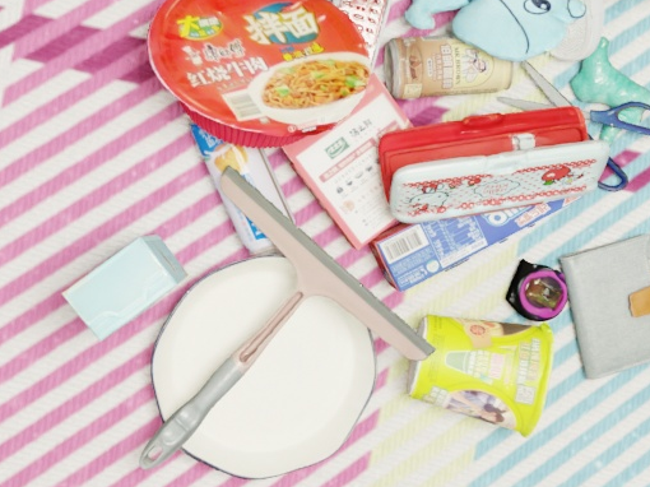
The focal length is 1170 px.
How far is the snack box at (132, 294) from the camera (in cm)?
99.3
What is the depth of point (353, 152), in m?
1.086
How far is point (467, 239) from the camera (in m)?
1.103
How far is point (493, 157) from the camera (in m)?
1.012
